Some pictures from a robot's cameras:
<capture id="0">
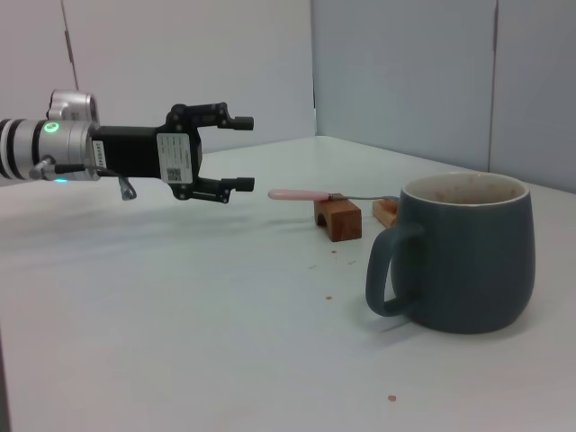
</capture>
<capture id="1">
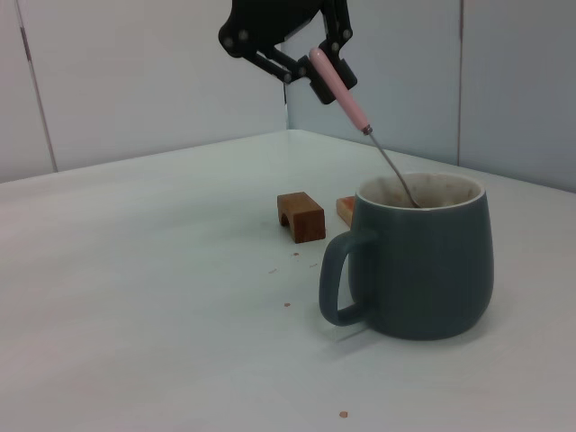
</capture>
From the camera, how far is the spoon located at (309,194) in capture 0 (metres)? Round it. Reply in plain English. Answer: Its depth is about 0.54 metres.
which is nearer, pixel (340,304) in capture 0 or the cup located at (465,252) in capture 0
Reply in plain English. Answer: Should be the cup located at (465,252) in capture 0.
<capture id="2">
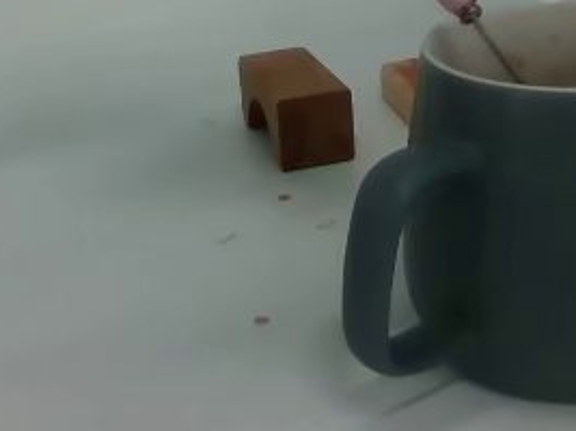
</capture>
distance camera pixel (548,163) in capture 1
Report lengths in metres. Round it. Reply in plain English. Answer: I'd say 0.61 metres.
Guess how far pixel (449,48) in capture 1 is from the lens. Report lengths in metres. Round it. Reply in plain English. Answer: 0.68 metres, roughly.
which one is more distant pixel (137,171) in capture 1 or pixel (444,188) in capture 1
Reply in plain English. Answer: I think pixel (137,171) in capture 1.
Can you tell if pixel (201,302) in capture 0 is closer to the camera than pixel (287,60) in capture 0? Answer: yes
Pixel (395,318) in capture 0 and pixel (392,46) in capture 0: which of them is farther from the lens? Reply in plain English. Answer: pixel (392,46) in capture 0
